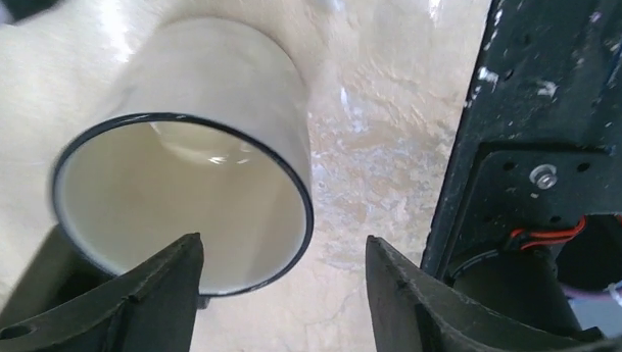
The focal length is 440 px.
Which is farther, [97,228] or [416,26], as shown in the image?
[416,26]

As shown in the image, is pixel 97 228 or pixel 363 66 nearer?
pixel 97 228

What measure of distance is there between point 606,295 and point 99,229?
1.094 ft

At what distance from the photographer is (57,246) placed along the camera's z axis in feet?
0.678

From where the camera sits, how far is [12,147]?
0.768 ft

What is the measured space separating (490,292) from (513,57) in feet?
0.436

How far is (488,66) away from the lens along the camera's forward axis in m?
0.204

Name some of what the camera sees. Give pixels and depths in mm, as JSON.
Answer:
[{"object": "black base rail", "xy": [582, 77], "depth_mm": 205}]

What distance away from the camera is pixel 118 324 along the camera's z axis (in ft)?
0.262

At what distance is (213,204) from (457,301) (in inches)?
5.79

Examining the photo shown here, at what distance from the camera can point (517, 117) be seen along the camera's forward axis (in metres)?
0.222

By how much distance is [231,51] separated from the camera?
0.161m

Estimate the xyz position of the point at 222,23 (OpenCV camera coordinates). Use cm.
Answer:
(-3.7, -6.3, 18.0)

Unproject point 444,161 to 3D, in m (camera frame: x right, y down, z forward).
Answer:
(0.074, -0.008, 0.245)

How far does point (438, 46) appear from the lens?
0.200 meters

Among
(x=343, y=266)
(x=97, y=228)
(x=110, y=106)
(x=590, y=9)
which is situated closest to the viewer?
(x=110, y=106)

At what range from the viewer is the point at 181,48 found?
0.158 meters

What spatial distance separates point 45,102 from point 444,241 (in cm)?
24.3
